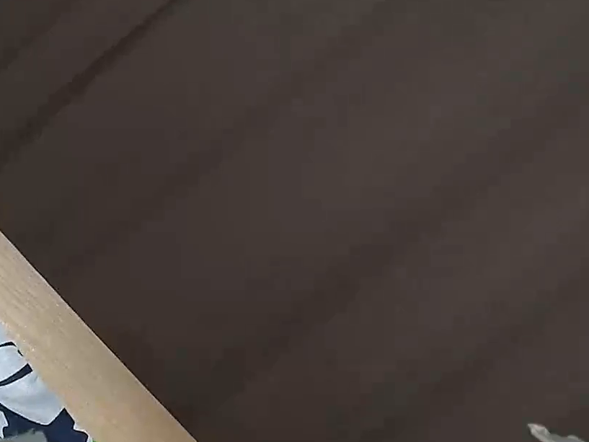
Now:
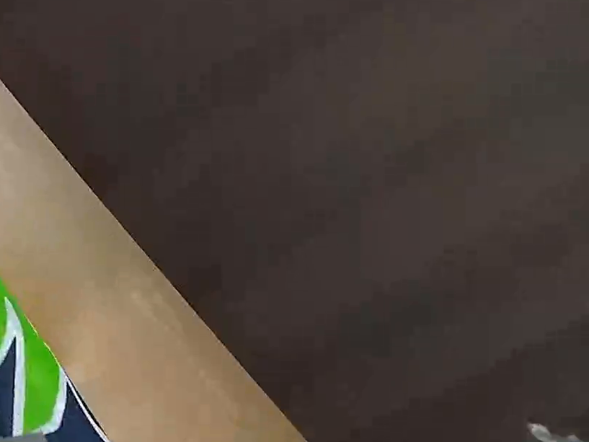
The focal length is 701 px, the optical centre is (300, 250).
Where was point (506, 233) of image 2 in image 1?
[557, 427]
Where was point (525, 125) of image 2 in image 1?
[557, 328]
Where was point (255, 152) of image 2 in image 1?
[317, 384]
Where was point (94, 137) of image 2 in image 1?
[170, 387]
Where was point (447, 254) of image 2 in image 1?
out of view
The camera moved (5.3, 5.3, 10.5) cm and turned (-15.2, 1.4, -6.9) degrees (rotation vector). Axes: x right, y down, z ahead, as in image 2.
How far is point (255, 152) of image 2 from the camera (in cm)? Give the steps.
In image 1: (317, 384)
Lens distortion: small
Corrected for the turn = (317, 384) rotated by (15.2, -1.4, 6.9) degrees = (295, 197)
Parallax in y = 197 − 152 = 45 px
Pixels from centre = 197 − 250 = -53 px
Depth = (focal length × move down − pixels from centre × move ahead) ÷ parallax = (701 × 5.3 − (-53) × 10.5) ÷ 45 = (3715.3 − (-556.5)) ÷ 45 = 4271.8 ÷ 45 = 94.9 cm
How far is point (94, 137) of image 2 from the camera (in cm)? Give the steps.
In image 1: (170, 387)
Lens distortion: small
Corrected for the turn = (170, 387) rotated by (15.2, -1.4, 6.9) degrees = (150, 182)
Parallax in x = 150 − 94 = 56 px
Pixels from centre = 150 − 300 = -150 px
Depth = (focal length × move right − pixels from centre × move ahead) ÷ parallax = (701 × 5.3 − (-150) × 10.5) ÷ 56 = (3715.3 − (-1575)) ÷ 56 = 5290.3 ÷ 56 = 94.5 cm
